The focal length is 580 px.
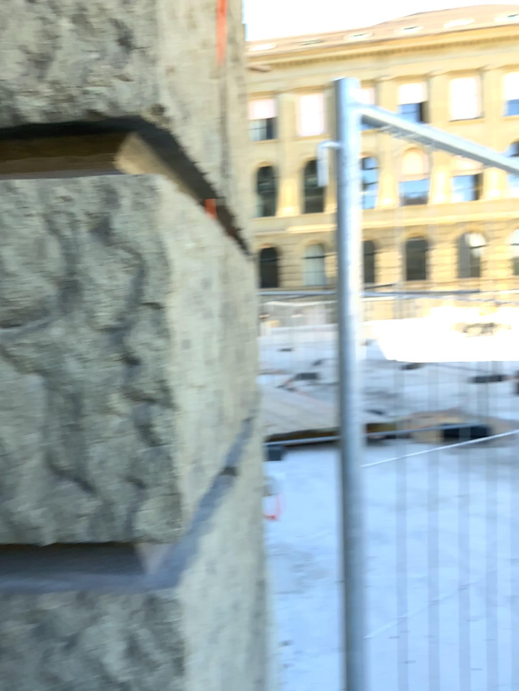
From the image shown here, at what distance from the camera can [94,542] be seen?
30.0 inches

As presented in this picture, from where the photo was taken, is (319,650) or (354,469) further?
(319,650)

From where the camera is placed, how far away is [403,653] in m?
2.91

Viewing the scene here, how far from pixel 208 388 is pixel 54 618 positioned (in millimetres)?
389

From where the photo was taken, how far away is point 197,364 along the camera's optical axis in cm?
85

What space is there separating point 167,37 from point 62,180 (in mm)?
242

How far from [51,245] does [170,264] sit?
0.14 meters

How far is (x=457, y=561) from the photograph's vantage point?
3.88m

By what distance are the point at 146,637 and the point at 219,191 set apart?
85cm

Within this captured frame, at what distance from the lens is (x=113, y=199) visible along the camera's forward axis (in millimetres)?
682

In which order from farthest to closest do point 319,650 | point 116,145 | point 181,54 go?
point 319,650
point 181,54
point 116,145

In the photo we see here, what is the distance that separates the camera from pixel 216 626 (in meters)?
0.95

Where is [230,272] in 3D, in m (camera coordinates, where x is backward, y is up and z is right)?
(-1.34, 0.16, -0.07)

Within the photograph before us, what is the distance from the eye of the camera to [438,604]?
3.36 m

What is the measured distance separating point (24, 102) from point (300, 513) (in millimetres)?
4534

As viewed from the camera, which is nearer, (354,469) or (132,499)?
(132,499)

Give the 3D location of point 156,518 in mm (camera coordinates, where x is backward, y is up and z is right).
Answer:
(-702, -211, -125)

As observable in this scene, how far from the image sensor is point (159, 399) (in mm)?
700

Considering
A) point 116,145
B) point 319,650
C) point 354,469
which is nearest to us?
point 116,145

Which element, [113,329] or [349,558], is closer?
[113,329]

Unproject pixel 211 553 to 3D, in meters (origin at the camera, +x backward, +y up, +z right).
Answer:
(-0.92, -0.33, -0.08)

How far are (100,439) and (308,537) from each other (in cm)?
393

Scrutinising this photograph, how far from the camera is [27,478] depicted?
0.72m
